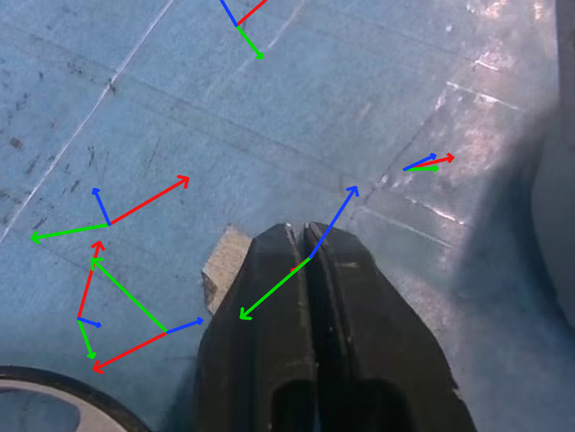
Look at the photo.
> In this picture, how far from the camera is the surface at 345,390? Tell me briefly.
Approximately 6.4 cm.
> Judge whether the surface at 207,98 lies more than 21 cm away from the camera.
no
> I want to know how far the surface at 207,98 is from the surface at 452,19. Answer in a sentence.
The distance is about 6.6 cm.
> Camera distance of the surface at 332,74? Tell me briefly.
Roughly 12.2 cm.
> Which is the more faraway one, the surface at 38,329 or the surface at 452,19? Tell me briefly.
The surface at 452,19.
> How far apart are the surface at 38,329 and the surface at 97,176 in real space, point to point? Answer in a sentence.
It comes to 3.7 cm.
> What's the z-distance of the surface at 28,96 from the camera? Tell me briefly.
Depth: 11.9 cm.
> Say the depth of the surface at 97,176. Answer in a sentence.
It's about 11.2 cm away.
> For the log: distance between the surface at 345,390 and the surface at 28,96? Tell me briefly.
Around 10.6 cm.
